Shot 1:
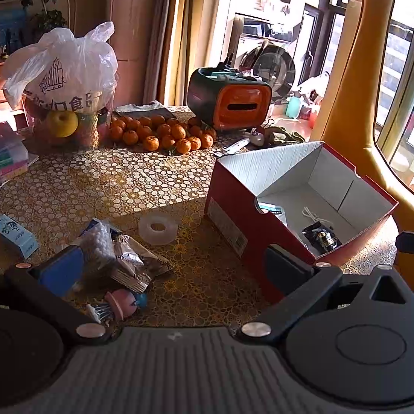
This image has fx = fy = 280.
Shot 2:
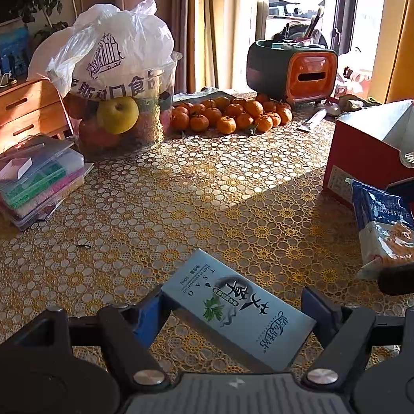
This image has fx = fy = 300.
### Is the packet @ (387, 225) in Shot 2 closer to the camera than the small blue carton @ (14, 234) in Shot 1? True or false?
True

